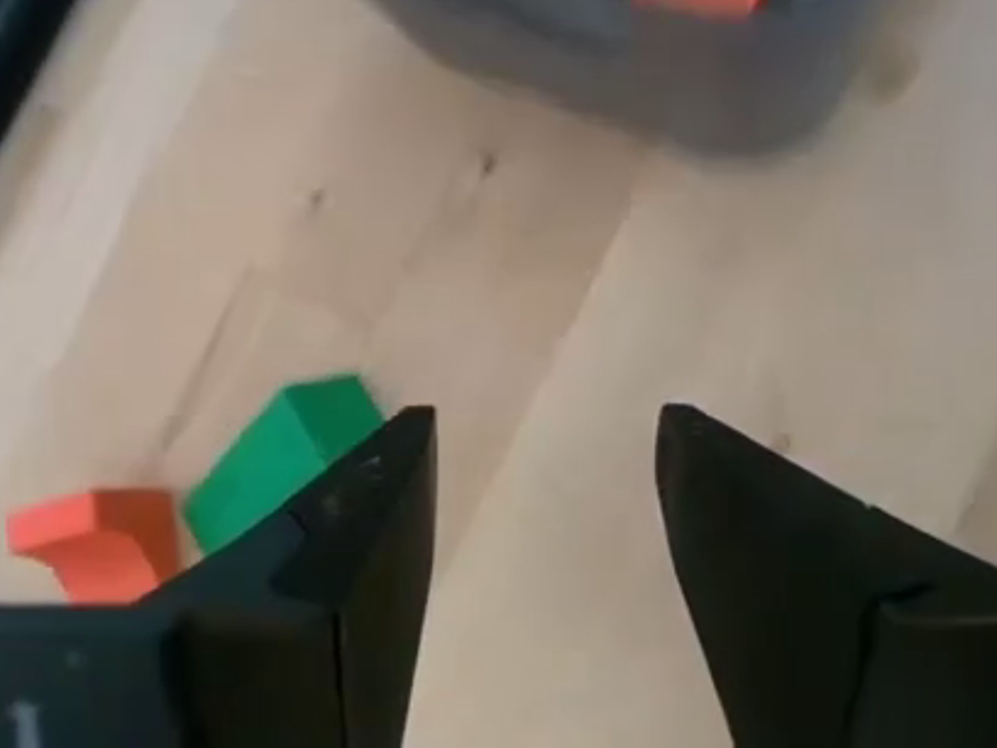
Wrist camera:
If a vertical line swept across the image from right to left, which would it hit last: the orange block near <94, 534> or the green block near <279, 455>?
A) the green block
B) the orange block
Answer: B) the orange block
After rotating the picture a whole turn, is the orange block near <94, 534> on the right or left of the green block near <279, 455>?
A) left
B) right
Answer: A) left
